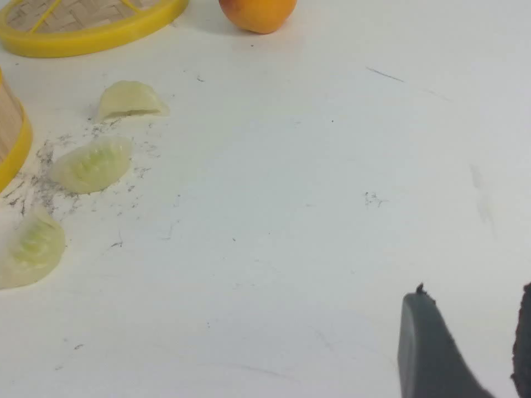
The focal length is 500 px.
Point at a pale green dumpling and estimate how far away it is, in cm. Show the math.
Pixel: (94, 165)
Opposite edges: (59, 183), (130, 149)
Apparent span = √((130 - 59)² + (183 - 149)²) = 79 px
Real span ≈ 5.5 cm
Depth = focal length · real span / apparent span = 500 · 5.5 / 79 = 34.8 cm
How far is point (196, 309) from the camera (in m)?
0.272
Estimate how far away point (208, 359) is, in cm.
25.0
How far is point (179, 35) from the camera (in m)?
0.524
